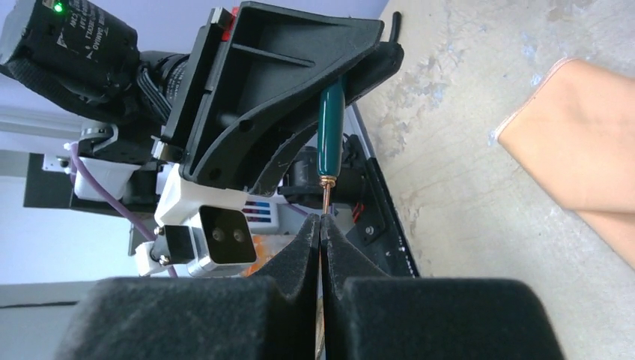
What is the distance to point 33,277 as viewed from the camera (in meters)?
1.502

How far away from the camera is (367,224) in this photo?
0.536 m

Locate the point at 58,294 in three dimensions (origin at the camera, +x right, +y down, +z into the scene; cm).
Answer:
(-126.0, 51.7, 152.7)

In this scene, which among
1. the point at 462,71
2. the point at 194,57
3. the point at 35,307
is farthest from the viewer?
the point at 35,307

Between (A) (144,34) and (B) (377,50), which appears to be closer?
(B) (377,50)

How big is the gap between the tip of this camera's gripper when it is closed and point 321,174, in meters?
0.021

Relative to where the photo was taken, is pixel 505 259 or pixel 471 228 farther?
pixel 471 228

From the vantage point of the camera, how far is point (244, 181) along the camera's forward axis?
0.208m

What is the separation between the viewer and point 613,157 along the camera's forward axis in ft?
0.783

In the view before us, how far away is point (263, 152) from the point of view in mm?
202

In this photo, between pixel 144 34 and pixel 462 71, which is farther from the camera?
pixel 144 34

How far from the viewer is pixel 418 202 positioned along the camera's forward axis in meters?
0.450

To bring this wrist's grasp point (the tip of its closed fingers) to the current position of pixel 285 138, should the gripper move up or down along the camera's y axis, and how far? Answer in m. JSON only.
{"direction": "up", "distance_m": 0.044}

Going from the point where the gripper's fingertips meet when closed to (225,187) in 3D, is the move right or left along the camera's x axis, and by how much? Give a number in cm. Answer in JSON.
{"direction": "left", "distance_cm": 5.5}

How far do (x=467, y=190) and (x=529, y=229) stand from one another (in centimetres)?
8.3

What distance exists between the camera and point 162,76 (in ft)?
0.701

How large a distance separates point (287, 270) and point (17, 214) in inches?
81.11

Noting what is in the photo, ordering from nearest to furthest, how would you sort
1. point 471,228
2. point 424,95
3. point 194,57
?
point 194,57 → point 471,228 → point 424,95

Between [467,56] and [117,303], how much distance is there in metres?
0.446

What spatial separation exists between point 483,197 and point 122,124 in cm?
35.9

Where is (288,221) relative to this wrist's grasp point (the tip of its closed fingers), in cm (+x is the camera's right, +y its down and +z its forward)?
(-9.0, 8.0, 70.8)

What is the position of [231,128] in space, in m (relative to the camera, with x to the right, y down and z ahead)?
(-0.047, -0.029, 0.166)

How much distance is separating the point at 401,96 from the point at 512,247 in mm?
274

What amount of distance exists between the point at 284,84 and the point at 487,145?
0.925ft

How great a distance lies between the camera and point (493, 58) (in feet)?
1.194

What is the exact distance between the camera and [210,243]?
20.0cm

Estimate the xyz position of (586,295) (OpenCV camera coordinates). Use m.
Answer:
(0.219, 0.091, 0.267)
